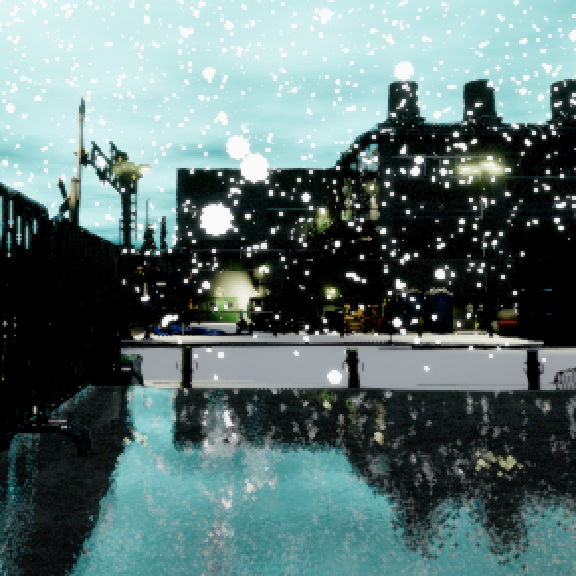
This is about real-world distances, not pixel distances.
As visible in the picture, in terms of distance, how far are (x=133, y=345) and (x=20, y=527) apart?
30.4m

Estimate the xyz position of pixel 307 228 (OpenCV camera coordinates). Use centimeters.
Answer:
(161, -600, 6205)

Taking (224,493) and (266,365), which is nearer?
(224,493)

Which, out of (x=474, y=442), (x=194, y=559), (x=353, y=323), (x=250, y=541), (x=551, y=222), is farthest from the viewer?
(x=551, y=222)

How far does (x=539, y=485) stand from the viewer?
2.34 meters

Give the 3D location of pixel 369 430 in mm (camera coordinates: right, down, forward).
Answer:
(361, 659, 3185)

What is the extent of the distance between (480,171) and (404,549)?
38.5 metres

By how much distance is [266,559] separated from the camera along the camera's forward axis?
1600 mm

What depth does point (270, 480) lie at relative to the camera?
2275 mm

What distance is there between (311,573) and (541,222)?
49728 mm

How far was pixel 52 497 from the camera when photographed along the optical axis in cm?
198

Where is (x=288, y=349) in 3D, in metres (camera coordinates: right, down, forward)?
(-0.19, 2.81, 31.23)

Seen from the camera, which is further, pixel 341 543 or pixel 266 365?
pixel 266 365

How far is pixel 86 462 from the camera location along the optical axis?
2415 millimetres

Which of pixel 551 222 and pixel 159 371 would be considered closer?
pixel 159 371

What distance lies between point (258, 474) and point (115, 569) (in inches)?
35.3

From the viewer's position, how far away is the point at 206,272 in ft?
200

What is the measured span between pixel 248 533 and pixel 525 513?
2.74 ft

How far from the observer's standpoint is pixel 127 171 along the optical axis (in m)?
30.0

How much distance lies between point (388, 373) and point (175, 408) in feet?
60.7

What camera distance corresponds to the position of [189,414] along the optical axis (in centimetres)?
347

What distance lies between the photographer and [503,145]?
47.5 meters

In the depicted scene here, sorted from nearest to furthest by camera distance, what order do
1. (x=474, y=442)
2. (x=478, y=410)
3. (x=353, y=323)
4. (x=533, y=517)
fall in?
(x=533, y=517) → (x=474, y=442) → (x=478, y=410) → (x=353, y=323)
